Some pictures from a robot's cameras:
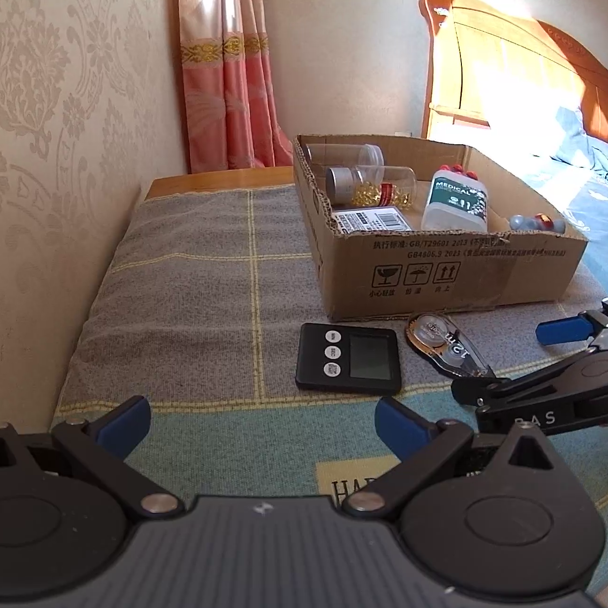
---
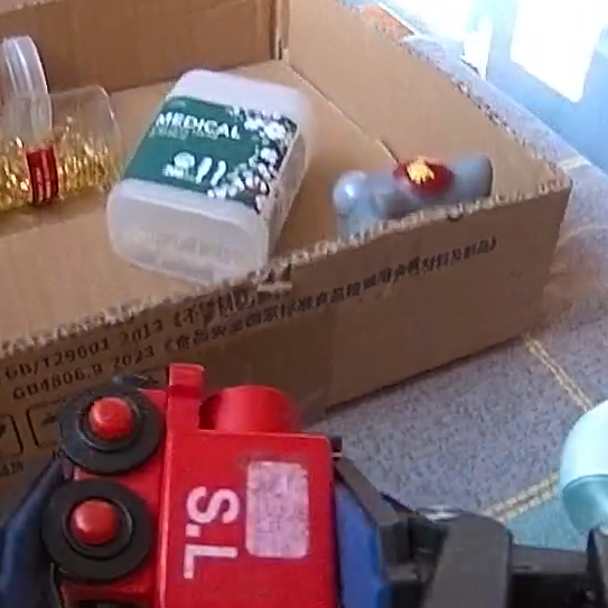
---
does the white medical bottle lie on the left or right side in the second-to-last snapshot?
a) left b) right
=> b) right
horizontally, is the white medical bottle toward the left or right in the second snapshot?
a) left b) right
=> a) left
